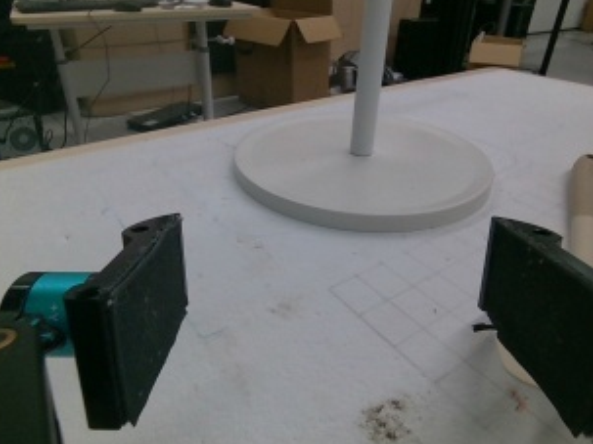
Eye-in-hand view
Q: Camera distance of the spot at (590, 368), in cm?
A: 7
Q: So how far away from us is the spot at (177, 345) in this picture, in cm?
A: 19
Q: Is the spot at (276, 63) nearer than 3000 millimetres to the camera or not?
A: yes
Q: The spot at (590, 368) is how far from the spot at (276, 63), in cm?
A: 241
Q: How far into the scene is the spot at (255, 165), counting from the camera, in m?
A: 0.33
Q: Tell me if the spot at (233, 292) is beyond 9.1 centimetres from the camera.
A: yes
